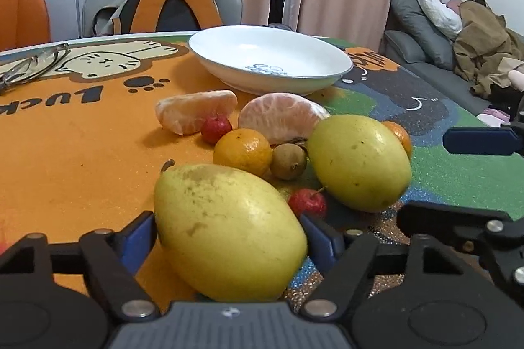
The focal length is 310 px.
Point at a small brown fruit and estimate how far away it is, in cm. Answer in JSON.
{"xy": [288, 160], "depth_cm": 20.8}
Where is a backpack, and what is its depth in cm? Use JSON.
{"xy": [170, 9], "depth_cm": 75.2}
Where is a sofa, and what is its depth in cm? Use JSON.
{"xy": [444, 83], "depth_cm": 145.1}
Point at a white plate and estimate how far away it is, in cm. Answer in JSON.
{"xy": [334, 55], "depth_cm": 38.2}
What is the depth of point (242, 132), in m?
0.206
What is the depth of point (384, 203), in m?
0.169
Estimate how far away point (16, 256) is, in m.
0.074
